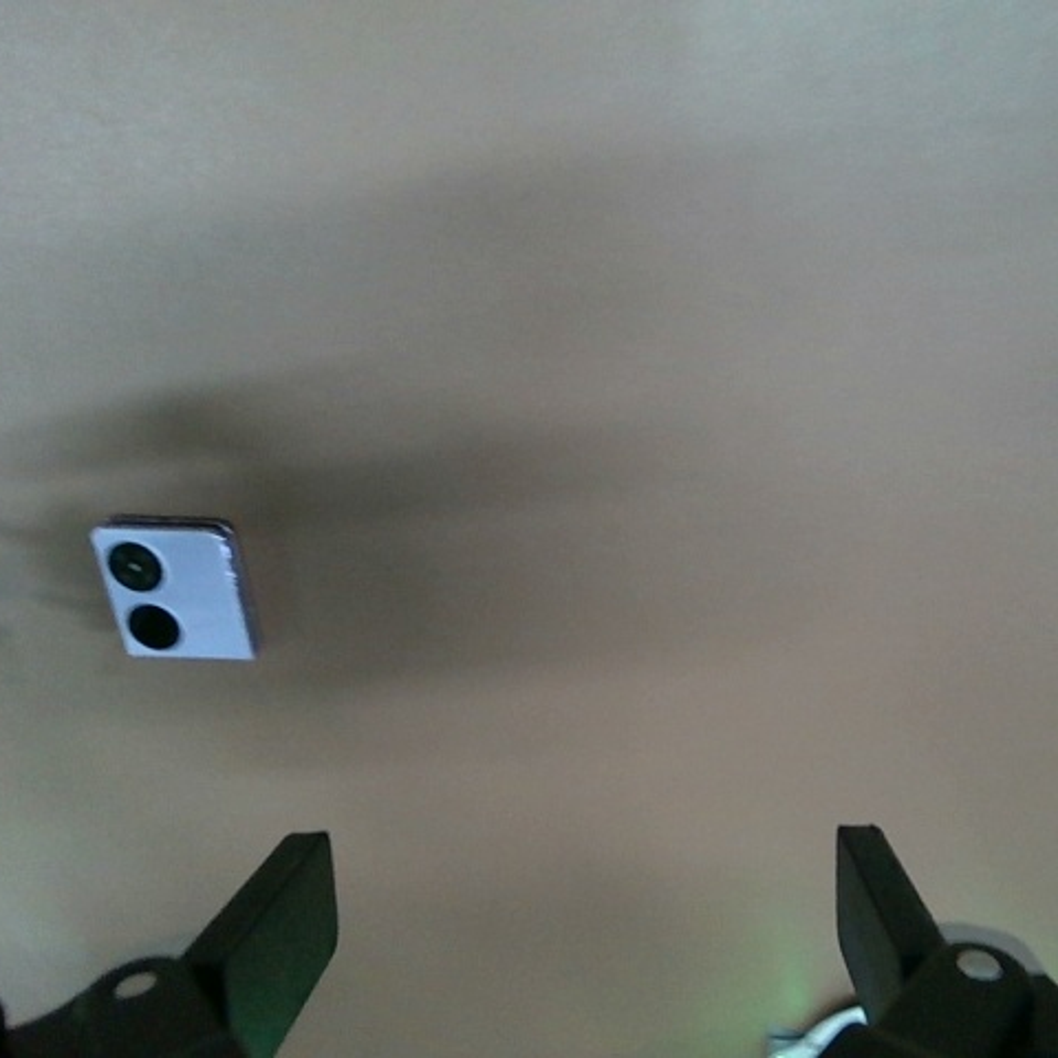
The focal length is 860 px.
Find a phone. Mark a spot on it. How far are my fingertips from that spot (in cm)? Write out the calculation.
Where the fingertips would meet: pixel (586, 843), depth ~ 16.4 cm
Phone: pixel (177, 591), depth ~ 47.5 cm
Forward = object depth - fingertip depth = 47.5 - 16.4 = 31.1 cm
Right of the fingertips ~ -24.9 cm
Down from the fingertips ~ -2.6 cm
Total distance = sqrt(forward**2 + right**2 + down**2) = sqrt(31.1**2 + (-24.9)**2 + (-2.6)**2) = 39.9 cm
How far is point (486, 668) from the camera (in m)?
0.507
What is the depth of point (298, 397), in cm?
43.5
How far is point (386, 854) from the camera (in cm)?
58.5
